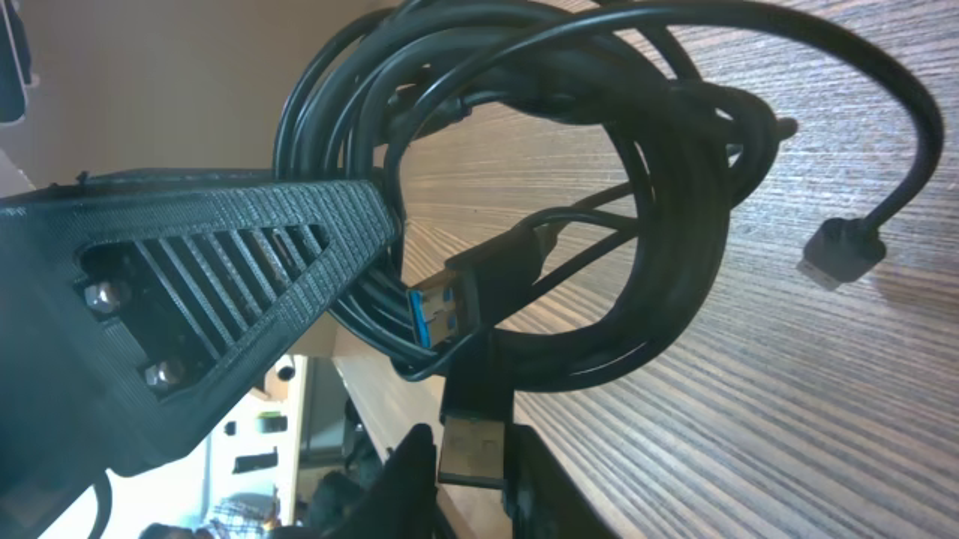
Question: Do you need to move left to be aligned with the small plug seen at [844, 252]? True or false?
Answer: False.

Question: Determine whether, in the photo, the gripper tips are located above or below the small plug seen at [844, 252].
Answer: Below.

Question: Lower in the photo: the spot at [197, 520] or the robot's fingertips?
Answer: The spot at [197, 520].

